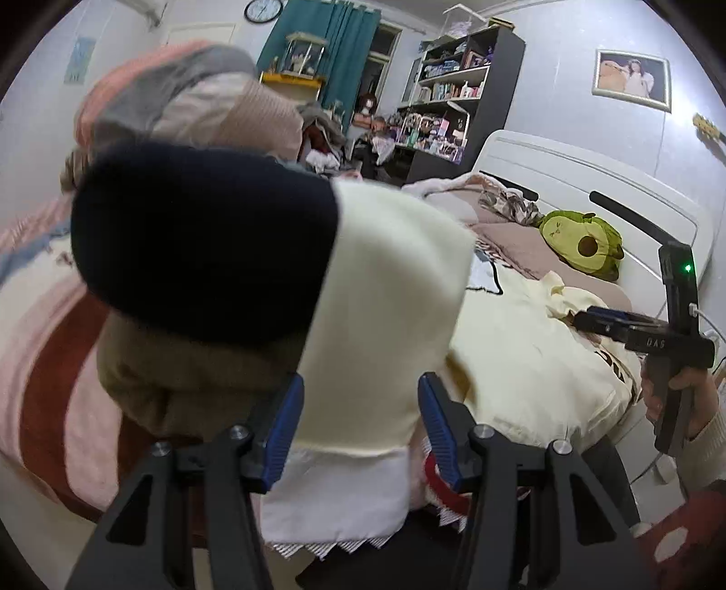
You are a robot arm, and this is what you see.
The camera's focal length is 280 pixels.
Compute the depth of the spot at (x=560, y=355) in camera coordinates.
363 mm.

Compute the depth of the spot at (x=218, y=101) in camera coordinates.
399 mm.

Compute the depth of the spot at (x=156, y=349) in camera coordinates.
120 mm.

Compute the depth of the spot at (x=449, y=230) in camera coordinates.
199 mm.

Compute the depth of the spot at (x=275, y=321) in camera coordinates.
151 mm.

